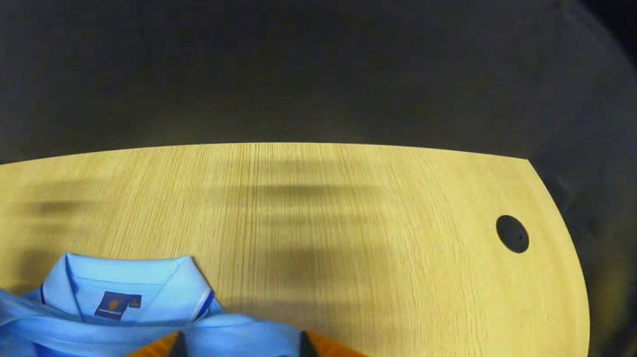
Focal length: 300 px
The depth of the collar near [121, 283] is 19.6 centimetres.
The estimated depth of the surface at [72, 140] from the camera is 29.4 centimetres.
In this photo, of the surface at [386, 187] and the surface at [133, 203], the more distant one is the surface at [386, 187].
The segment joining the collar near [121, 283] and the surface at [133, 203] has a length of 11.7 centimetres.
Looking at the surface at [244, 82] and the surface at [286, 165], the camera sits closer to the surface at [244, 82].
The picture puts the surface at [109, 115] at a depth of 28.1 centimetres.
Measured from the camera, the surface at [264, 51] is 25.1 centimetres away.
